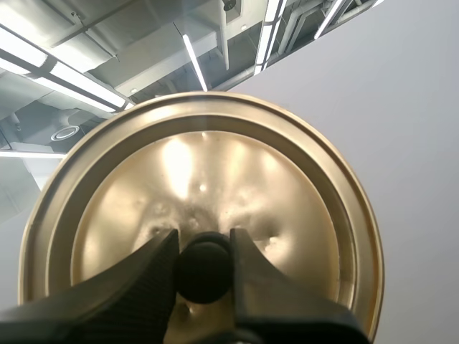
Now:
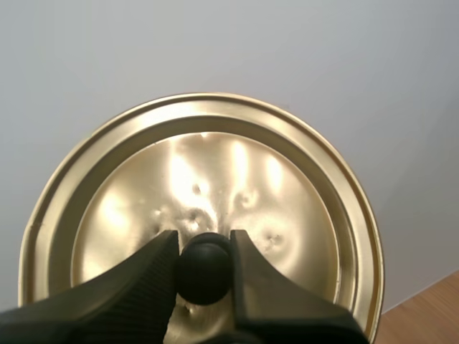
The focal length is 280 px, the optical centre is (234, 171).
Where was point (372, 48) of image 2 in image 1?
[441, 177]
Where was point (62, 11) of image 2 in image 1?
hidden
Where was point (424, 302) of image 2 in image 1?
out of view
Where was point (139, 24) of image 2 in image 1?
hidden
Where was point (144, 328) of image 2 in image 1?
on the gripper
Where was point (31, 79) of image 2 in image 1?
hidden
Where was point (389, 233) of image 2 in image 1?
out of view
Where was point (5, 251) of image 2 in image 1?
out of view
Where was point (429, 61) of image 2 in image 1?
out of view
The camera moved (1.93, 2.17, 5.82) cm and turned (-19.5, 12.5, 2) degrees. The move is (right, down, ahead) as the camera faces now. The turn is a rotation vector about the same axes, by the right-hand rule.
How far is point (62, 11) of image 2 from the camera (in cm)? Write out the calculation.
In image 1: hidden, so can't triangulate
Depth: about 27.6 cm
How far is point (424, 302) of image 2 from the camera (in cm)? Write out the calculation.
In image 1: out of view, so can't triangulate
Depth: about 57.3 cm
